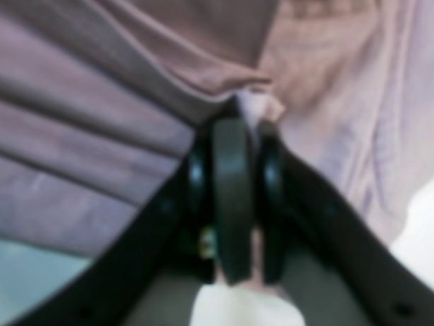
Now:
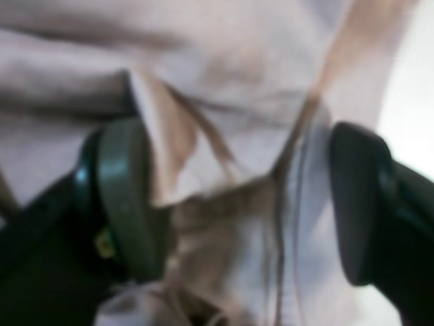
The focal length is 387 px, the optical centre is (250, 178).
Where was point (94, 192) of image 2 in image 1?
on the gripper
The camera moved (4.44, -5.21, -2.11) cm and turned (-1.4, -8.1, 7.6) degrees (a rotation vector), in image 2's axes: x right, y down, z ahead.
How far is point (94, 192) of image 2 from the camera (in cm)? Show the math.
In image 1: it moves with the camera, so can't triangulate
Depth by eye ≈ 8.3 cm
